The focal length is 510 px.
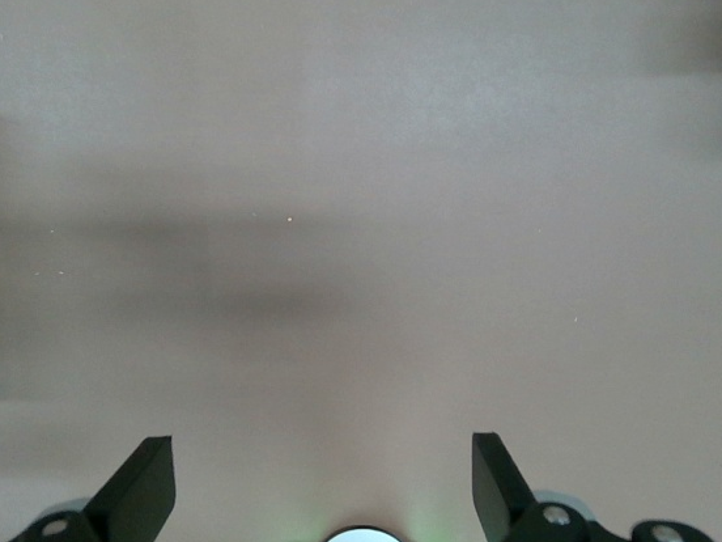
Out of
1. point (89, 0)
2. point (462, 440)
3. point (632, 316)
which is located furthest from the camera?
point (462, 440)

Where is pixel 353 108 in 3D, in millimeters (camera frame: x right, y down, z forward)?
(-9, -195, 602)

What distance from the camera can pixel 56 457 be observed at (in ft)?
2.42

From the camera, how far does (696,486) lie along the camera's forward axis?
72.1cm

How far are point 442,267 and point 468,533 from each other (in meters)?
0.41

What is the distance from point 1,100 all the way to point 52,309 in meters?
0.27

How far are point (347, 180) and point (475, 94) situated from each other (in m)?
0.18

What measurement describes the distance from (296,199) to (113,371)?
1.164 feet

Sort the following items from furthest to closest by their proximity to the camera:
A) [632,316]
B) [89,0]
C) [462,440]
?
1. [462,440]
2. [632,316]
3. [89,0]

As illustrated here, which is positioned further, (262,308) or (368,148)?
(262,308)

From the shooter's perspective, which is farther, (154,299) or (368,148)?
(154,299)

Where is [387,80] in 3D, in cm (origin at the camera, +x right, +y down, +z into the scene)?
(3.2, -22.5, 59.3)

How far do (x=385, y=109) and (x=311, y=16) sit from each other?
0.443ft

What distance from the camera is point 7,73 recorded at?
59.9 centimetres

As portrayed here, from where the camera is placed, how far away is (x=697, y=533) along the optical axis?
97mm

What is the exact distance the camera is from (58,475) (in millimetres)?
747

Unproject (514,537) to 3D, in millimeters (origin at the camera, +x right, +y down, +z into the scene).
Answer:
(31, 53, 102)

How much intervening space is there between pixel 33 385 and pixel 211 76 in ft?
1.64

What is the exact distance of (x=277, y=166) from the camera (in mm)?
622

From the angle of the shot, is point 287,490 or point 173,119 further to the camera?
point 287,490

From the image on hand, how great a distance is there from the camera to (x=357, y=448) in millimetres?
720

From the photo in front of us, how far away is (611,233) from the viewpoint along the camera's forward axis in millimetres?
632

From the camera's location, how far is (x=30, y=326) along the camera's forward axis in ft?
2.25
